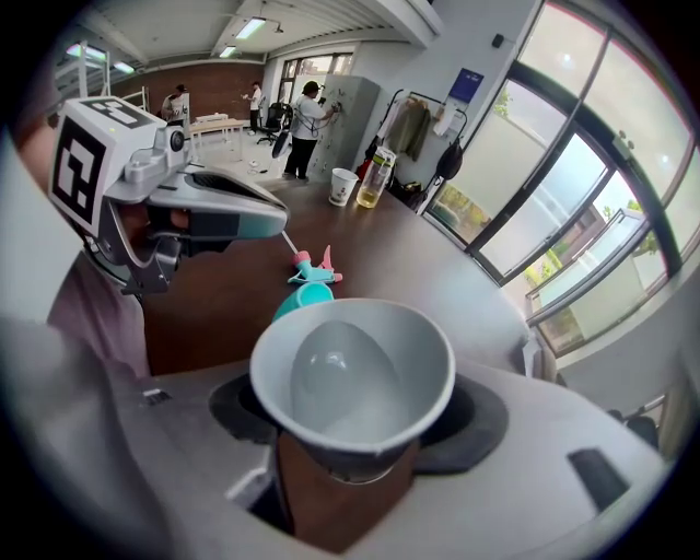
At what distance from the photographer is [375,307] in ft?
0.329

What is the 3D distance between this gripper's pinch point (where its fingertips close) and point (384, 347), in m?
0.030

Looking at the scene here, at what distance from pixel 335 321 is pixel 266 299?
18.0 cm

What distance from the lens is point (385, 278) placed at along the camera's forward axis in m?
0.340

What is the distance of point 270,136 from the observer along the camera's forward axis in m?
3.165

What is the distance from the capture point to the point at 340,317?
10.1 centimetres

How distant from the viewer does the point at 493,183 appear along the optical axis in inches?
64.65

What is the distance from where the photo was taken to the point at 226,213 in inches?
3.72

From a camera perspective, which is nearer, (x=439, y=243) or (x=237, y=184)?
(x=237, y=184)

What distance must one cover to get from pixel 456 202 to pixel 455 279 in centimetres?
242.6

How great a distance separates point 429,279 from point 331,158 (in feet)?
10.207

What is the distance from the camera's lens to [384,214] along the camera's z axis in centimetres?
51.4

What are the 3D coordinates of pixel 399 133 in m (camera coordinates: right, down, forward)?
(0.564, -1.673, 1.587)

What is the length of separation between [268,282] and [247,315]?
6.3 cm

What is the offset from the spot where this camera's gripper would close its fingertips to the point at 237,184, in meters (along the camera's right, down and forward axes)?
(-0.095, -0.132, 0.012)

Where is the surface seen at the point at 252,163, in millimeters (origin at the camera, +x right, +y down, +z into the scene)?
(-1695, -1854, 2219)

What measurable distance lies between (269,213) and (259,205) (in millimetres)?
12

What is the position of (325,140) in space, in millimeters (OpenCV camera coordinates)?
(-496, -2414, 2496)

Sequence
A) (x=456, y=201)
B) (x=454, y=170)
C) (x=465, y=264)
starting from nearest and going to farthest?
(x=465, y=264)
(x=454, y=170)
(x=456, y=201)

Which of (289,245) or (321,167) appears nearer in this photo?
(289,245)

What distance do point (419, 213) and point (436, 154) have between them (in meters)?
0.950

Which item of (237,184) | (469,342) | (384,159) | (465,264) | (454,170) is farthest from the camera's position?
(454,170)

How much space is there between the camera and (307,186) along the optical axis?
47.1cm

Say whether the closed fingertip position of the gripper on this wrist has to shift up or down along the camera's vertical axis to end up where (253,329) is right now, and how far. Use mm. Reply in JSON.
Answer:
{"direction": "down", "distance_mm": 25}

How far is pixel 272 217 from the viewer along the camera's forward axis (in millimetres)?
120

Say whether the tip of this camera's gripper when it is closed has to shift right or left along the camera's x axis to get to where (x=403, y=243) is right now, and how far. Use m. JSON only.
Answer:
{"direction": "right", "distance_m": 0.147}

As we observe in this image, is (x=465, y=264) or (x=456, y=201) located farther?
(x=456, y=201)
